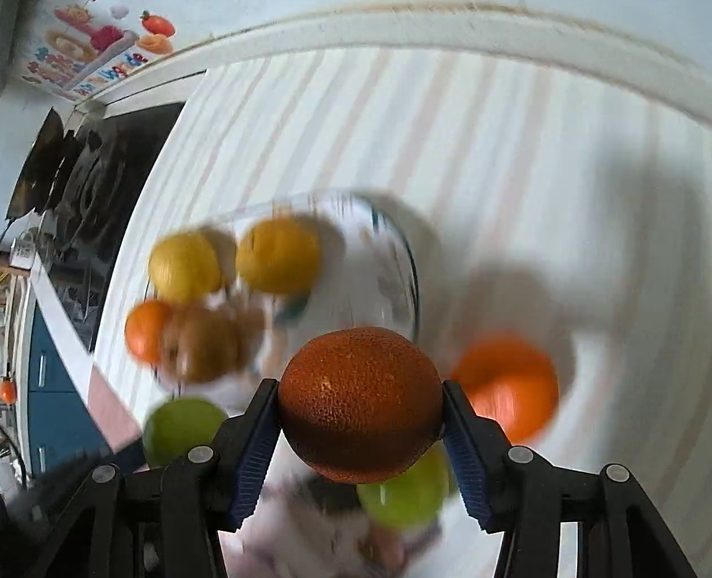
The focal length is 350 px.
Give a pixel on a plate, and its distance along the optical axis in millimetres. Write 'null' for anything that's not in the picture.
(395, 265), 212 mm
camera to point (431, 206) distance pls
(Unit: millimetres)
232
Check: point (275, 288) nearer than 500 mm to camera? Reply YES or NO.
YES
